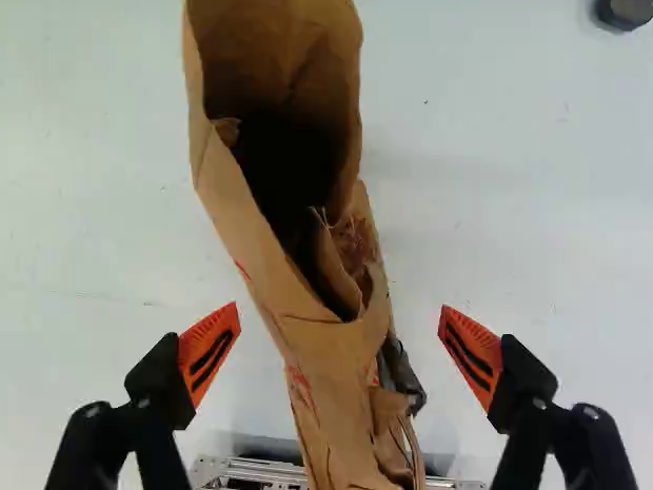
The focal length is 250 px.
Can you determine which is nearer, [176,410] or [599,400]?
[176,410]

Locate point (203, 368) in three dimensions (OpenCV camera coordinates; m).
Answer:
(-0.065, 0.066, 0.134)

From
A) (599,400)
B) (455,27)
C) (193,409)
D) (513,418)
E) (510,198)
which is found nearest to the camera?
(513,418)

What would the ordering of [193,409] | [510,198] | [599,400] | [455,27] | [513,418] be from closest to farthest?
[513,418], [193,409], [455,27], [510,198], [599,400]

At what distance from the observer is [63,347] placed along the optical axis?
488 millimetres

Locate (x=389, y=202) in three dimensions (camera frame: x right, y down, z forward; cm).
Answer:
(9.4, -6.3, 38.1)

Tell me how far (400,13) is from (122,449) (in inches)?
18.55

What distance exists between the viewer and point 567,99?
332 millimetres

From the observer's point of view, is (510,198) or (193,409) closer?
(193,409)

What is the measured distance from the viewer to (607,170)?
35.0cm

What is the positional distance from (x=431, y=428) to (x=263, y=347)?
0.377 metres

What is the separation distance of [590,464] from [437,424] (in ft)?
1.682

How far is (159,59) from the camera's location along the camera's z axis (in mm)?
355

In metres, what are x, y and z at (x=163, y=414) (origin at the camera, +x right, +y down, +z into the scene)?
(-0.066, 0.069, 0.102)

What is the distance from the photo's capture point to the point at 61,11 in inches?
13.68

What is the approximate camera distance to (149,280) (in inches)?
17.33

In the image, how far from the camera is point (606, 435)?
0.267 ft

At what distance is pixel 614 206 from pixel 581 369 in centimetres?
30.7

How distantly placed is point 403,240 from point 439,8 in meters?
0.299

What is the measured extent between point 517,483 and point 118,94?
21.35 inches

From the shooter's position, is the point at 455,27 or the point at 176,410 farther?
the point at 455,27

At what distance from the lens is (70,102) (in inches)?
14.88

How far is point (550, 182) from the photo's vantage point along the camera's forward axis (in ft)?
1.180
